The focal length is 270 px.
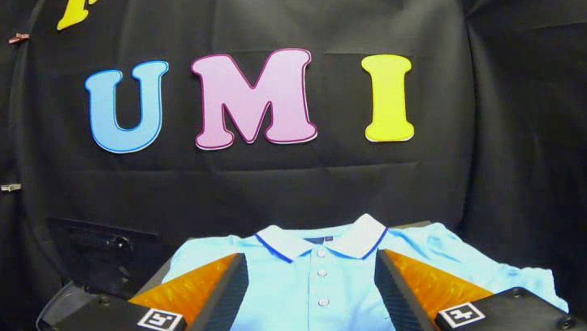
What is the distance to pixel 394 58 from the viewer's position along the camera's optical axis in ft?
2.38

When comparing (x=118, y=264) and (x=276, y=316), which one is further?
(x=118, y=264)

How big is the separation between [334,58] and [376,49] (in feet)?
0.47

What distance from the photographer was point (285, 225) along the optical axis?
2.598 feet

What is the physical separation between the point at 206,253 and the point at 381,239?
219 millimetres

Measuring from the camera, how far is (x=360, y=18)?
70.9 centimetres

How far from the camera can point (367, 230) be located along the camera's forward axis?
1.068ft

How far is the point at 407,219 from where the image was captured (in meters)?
0.80

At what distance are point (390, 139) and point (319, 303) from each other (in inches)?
26.15

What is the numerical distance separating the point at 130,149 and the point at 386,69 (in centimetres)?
85.3

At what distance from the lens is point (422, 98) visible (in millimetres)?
748

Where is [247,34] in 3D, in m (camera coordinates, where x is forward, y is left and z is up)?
(0.704, 0.147, 0.448)

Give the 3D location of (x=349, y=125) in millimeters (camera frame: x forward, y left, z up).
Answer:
(761, -164, 133)

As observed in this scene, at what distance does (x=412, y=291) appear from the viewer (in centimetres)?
9.5

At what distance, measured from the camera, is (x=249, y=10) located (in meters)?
0.69

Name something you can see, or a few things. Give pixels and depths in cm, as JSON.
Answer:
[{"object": "light blue short-sleeved polo shirt", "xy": [312, 320], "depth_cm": 18.9}, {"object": "black cloth wall", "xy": [239, 182], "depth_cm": 76.9}]

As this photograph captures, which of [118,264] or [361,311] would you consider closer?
[361,311]

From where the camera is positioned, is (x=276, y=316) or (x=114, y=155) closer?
(x=276, y=316)
